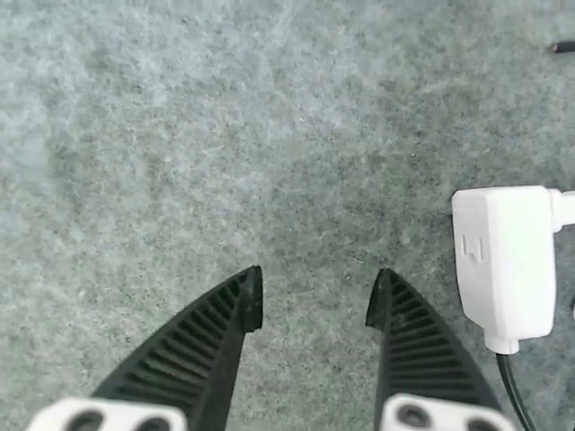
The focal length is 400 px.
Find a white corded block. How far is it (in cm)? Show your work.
Position in the image: (502, 265)
Endpoints: (513, 187), (513, 354)
Size in the image = 354 - 187 = 167 px
Actual size ≈ 5.7 cm
Distance = focal length × actual size / size in the image = 400 × 5.7 / 167 = 13.7 cm
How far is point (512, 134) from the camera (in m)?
0.158
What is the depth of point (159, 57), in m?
0.153
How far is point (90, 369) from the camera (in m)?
0.155
